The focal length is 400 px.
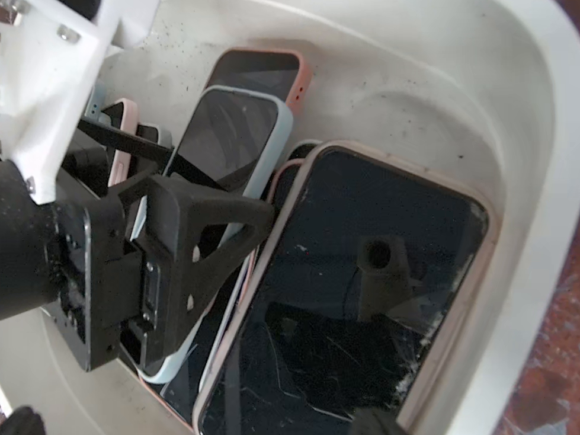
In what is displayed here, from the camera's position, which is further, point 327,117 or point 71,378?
point 71,378

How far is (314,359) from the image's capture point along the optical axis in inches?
7.46

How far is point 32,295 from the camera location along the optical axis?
13.1cm

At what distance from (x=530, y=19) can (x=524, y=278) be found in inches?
2.71

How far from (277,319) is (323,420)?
4.3 centimetres

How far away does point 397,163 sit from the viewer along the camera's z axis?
0.620 feet

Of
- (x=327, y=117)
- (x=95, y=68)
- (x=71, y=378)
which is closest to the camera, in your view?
(x=95, y=68)

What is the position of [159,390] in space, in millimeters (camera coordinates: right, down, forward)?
(-83, 102, 246)

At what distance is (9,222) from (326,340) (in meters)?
0.138

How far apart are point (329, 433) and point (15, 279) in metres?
0.142

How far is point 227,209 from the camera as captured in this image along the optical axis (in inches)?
6.23

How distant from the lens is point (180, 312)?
14.9 centimetres

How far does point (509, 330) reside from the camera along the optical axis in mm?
127

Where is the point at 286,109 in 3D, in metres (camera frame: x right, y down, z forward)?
(-0.003, -0.050, 0.202)

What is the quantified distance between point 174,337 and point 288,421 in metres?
0.070

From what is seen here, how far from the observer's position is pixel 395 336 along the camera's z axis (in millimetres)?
184

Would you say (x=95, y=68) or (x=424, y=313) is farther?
(x=424, y=313)

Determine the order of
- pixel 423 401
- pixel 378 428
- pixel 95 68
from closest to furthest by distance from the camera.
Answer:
pixel 378 428 < pixel 95 68 < pixel 423 401

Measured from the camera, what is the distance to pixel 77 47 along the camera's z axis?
0.394 ft

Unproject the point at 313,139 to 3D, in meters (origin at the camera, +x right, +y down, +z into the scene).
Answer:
(0.011, -0.042, 0.238)

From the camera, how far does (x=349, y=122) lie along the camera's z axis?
0.231m

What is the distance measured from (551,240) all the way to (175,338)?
0.397 feet

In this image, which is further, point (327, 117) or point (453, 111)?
point (327, 117)
